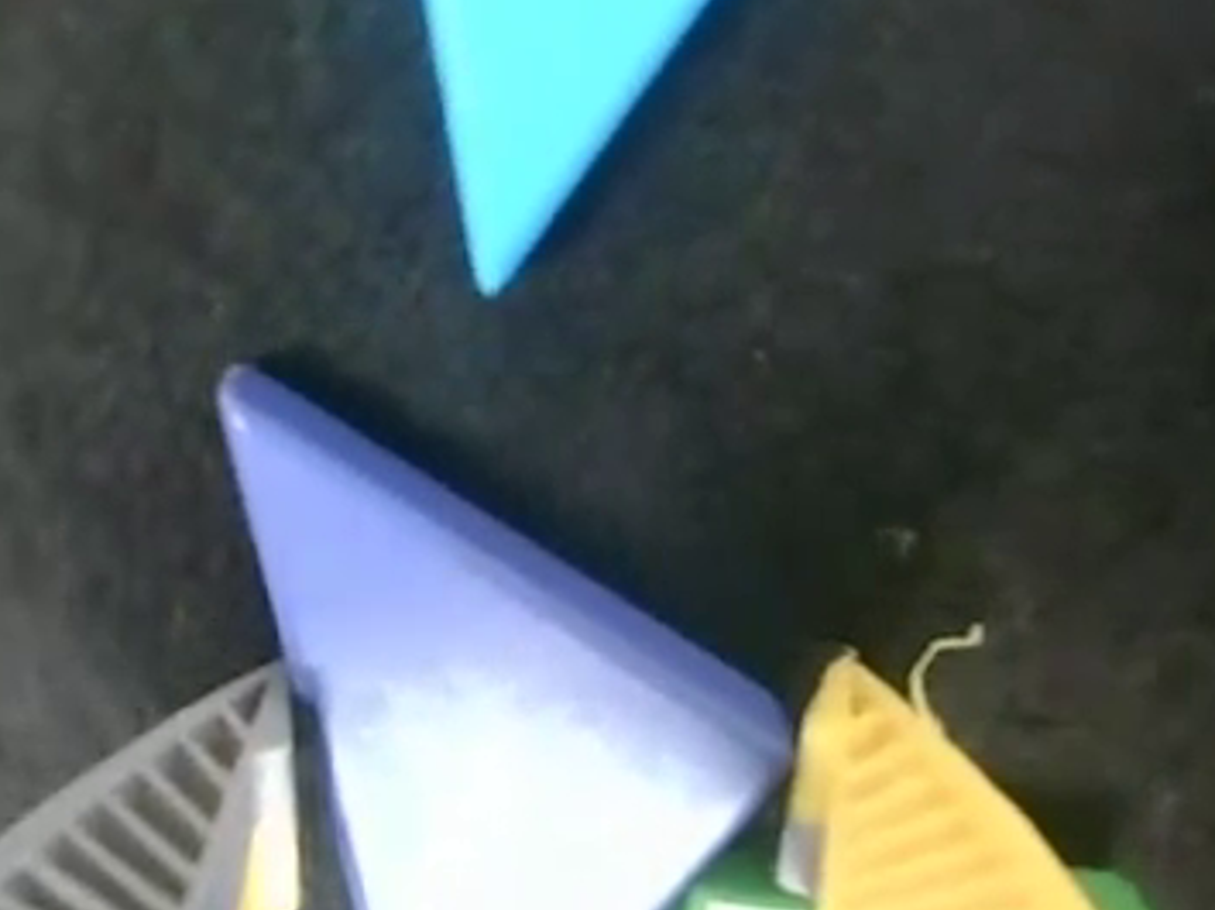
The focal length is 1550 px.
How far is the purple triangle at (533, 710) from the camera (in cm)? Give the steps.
Real size ≈ 2.9 cm
Edges: (327, 766), (718, 660)
Size in pixels = sqrt((718 - 327)^2 + (766 - 660)^2) = 405 px
Depth = focal length * real size / size in pixels = 1550 * 2.9 / 405 = 11.1 cm
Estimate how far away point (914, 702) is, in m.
0.118
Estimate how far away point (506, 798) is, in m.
0.110
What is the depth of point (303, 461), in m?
0.107
